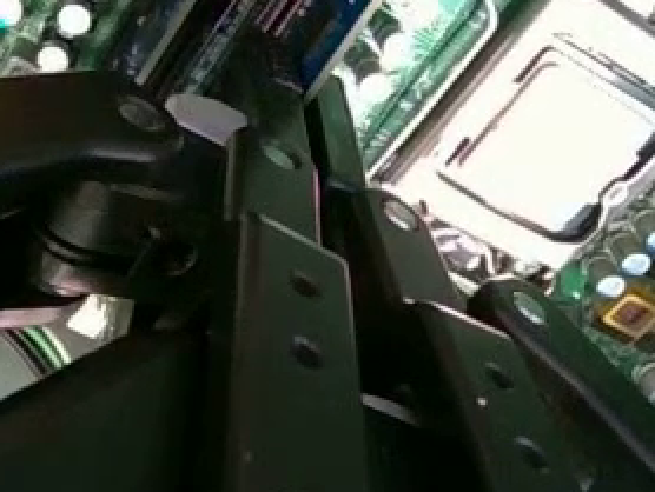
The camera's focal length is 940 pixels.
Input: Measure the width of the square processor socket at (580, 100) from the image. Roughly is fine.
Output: 5 cm
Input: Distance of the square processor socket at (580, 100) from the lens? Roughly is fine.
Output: 18 cm
